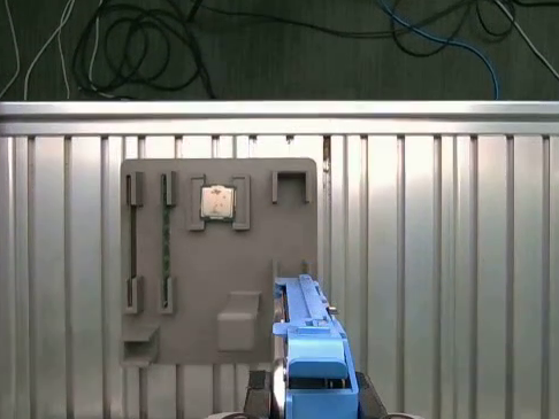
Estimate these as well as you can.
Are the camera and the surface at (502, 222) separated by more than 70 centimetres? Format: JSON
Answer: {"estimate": false}
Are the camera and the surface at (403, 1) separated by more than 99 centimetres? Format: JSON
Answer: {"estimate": true}
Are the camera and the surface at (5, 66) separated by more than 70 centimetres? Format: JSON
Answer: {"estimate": true}
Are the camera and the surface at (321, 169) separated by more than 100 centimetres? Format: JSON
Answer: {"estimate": false}
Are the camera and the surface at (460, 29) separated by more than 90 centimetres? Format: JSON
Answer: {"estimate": true}
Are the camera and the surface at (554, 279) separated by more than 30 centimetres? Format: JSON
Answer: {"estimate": true}
